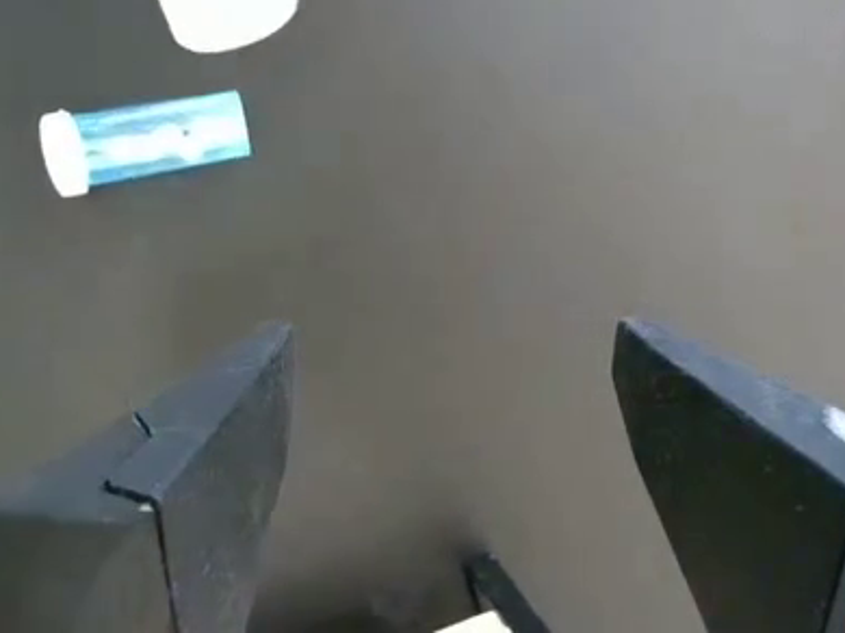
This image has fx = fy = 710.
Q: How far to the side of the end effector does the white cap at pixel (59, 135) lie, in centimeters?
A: Estimate: 12.0 centimeters to the left.
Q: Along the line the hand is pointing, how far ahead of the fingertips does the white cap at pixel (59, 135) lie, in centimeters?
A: Approx. 12.5 centimeters.
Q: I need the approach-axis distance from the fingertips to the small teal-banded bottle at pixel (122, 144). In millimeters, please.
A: About 128 millimeters.
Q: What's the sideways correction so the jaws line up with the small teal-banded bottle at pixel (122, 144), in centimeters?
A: Estimate: 10.2 centimeters to the left.
